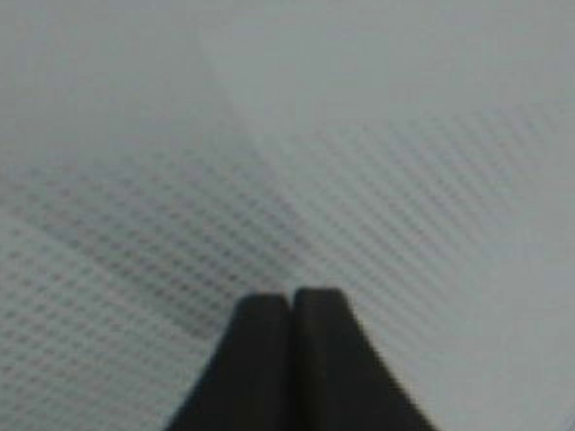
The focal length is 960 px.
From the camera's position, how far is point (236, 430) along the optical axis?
87 mm

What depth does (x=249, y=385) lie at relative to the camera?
9.5cm

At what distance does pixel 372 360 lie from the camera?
9.9cm

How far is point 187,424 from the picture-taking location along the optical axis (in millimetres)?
88
